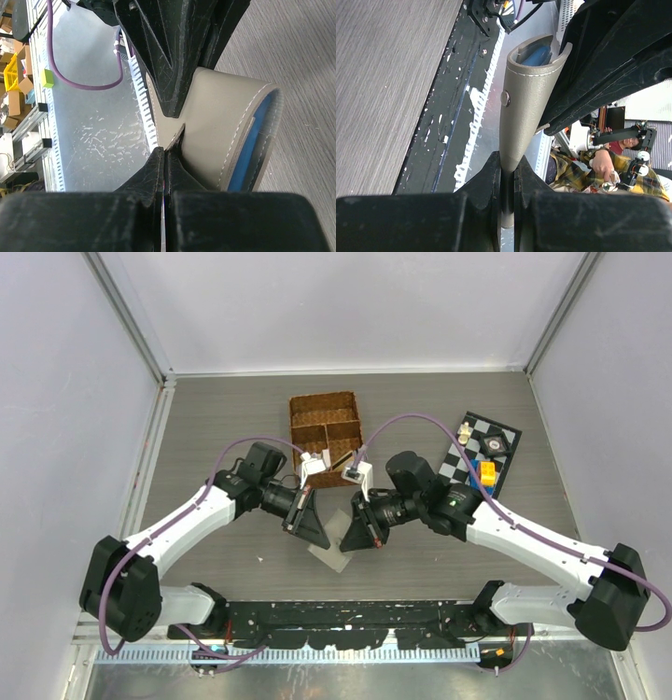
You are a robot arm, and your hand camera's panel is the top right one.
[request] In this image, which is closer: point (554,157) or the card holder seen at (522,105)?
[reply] card holder seen at (522,105)
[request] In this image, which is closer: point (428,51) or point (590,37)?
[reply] point (590,37)
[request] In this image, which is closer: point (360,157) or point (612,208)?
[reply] point (612,208)
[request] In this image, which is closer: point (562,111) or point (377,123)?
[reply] point (562,111)
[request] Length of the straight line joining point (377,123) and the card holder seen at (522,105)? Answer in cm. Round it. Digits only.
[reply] 22
